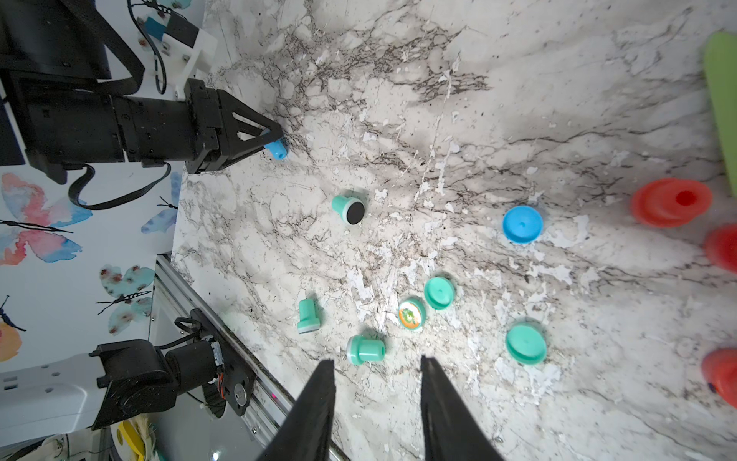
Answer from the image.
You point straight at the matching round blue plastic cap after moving 0.113 m to the right and 0.004 m up.
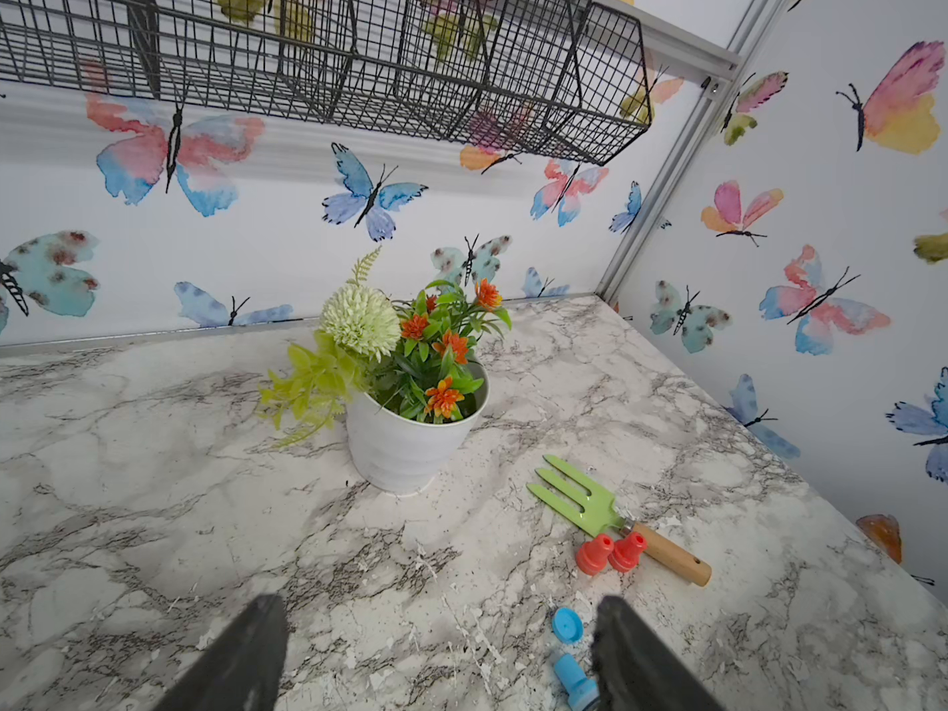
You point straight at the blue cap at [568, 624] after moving 0.117 m to the right and 0.278 m down.
